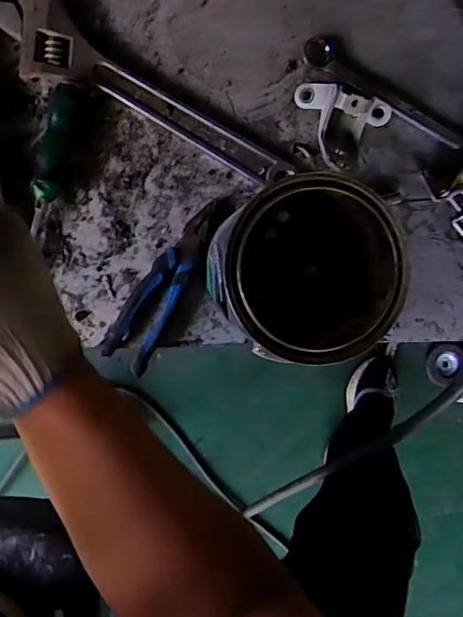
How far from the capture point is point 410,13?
1.994ft

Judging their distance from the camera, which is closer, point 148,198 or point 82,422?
point 82,422

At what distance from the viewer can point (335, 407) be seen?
3.772 ft

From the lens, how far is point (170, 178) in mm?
566

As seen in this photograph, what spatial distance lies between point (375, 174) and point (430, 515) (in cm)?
102.7

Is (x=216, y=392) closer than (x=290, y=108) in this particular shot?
No

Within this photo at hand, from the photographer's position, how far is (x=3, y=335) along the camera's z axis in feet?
0.836

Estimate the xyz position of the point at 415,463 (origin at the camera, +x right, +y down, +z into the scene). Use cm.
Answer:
(44.0, 37.0, 126.5)

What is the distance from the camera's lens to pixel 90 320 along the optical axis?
1.832 feet

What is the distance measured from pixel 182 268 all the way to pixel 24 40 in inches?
10.58

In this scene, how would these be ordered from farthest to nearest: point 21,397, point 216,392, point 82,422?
point 216,392 → point 82,422 → point 21,397

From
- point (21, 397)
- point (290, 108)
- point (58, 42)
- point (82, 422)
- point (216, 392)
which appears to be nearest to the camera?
point (21, 397)

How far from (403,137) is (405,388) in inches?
26.74

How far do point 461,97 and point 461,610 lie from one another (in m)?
1.262

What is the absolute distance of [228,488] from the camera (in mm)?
1127

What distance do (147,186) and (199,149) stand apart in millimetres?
68

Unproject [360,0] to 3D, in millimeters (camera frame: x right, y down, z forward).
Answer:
(144, -343, 582)

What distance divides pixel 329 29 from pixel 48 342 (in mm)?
491

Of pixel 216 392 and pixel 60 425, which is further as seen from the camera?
pixel 216 392

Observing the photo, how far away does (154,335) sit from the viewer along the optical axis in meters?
0.558

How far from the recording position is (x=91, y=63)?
53.0cm

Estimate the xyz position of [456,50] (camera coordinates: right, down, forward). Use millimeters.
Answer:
(265, -303, 615)

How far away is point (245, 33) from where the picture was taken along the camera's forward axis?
569 millimetres
